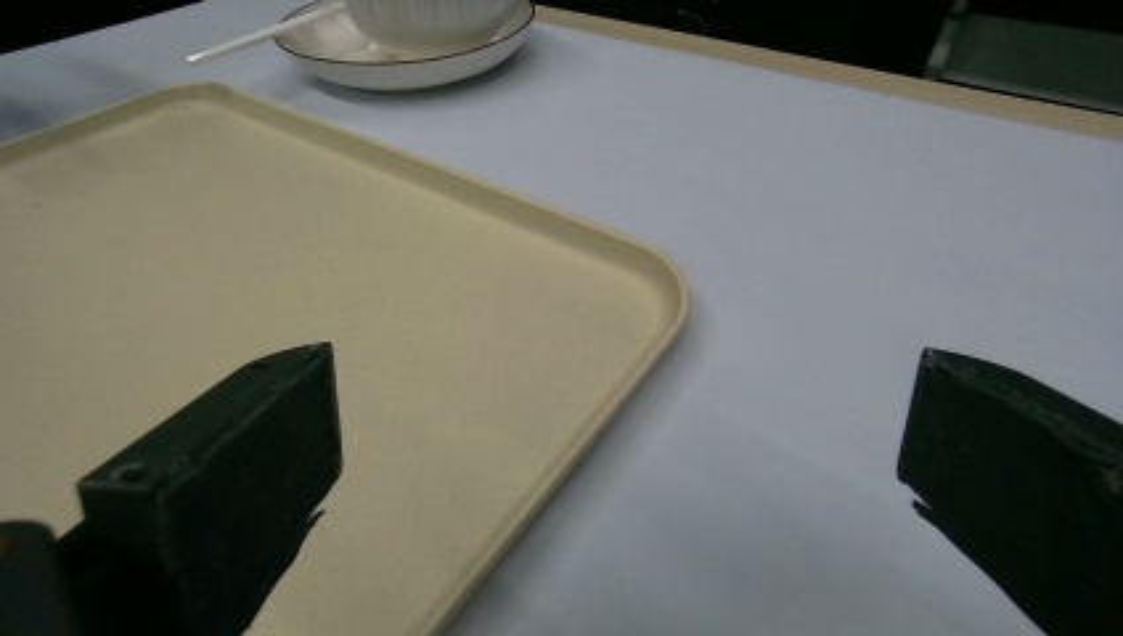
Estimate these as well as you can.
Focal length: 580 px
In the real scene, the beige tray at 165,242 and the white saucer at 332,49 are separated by 0.215 m, point to point.
